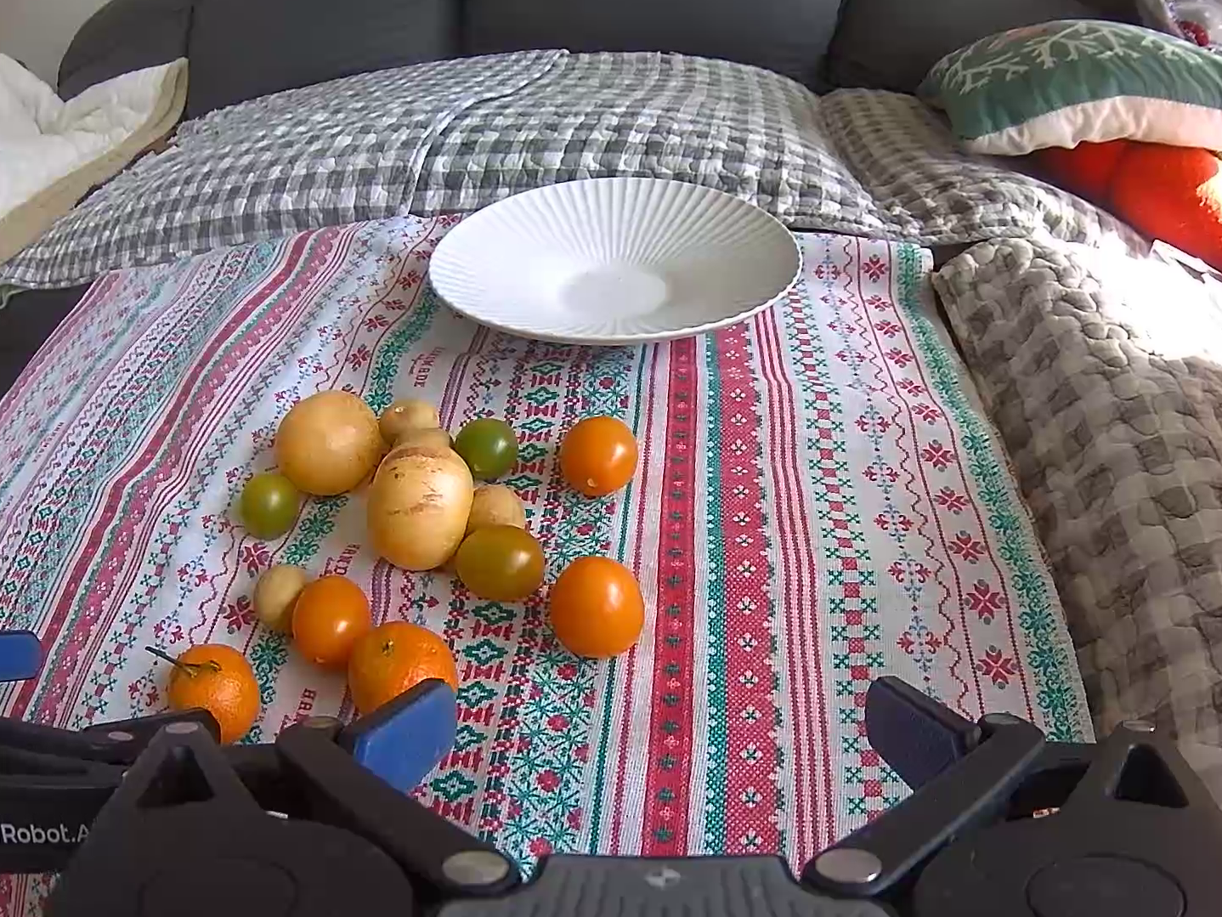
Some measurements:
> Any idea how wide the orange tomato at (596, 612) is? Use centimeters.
Approximately 3.2 cm
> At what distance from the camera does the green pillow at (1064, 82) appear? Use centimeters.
Approximately 33.7 cm
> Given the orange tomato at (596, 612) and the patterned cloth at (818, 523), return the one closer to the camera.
The orange tomato
